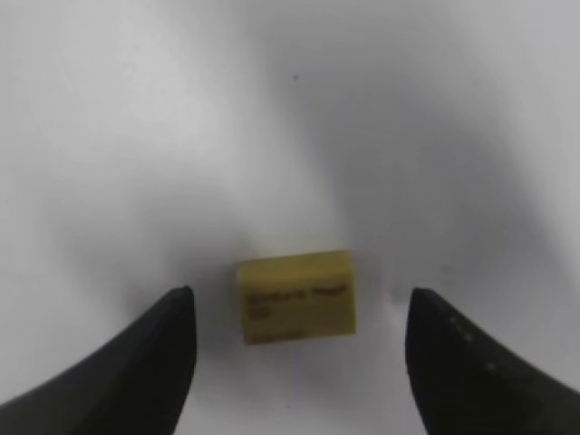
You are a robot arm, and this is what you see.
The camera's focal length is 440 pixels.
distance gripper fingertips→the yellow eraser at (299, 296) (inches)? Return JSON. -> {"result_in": 0.4}
